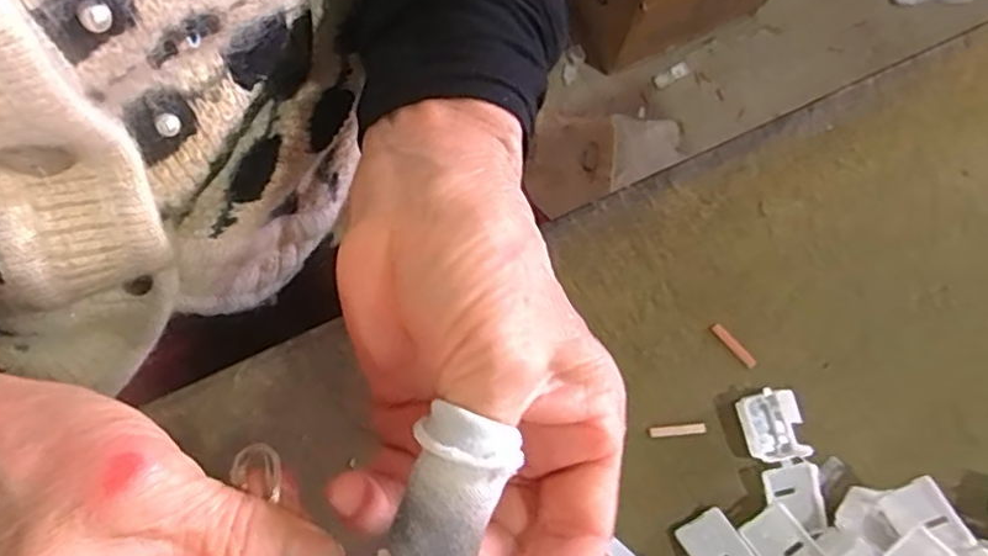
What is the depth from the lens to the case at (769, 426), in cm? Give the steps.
Edges: (765, 387), (790, 461)
Physical span across the view: about 3.0 cm
Span in the image = sqrt((790 - 765)^2 + (461 - 387)^2) = 78 px
Focal length: about 690 px
Distance from the camera = focal length * physical span / span in the image = 690 * 3.0 / 78 = 26.5 cm
